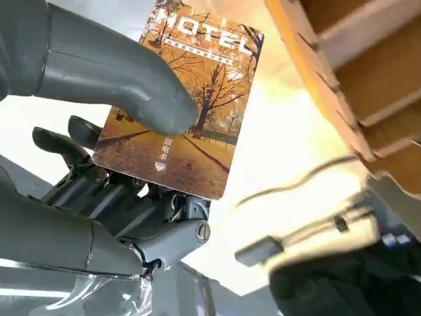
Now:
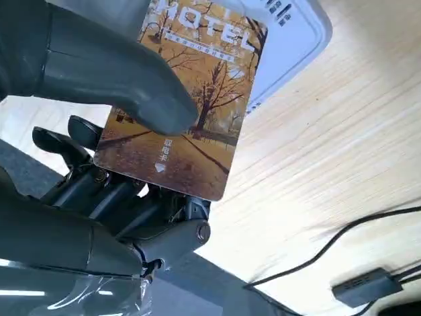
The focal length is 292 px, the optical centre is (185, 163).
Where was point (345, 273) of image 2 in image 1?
[243, 241]
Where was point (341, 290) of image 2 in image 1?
[241, 255]
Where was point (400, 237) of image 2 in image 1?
[281, 210]
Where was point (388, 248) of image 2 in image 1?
[273, 219]
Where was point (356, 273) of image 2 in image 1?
[252, 241]
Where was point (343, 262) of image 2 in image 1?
[241, 231]
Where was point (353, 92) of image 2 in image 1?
hidden
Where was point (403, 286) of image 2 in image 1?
[286, 249]
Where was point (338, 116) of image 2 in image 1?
hidden
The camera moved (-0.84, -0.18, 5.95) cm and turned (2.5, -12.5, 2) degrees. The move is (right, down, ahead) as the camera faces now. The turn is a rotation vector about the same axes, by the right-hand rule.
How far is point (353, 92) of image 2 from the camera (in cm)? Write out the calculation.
In image 1: hidden, so can't triangulate
Depth by eye ≈ 19.4 cm
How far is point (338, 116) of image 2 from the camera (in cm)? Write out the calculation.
In image 1: hidden, so can't triangulate
Depth by eye ≈ 20.6 cm
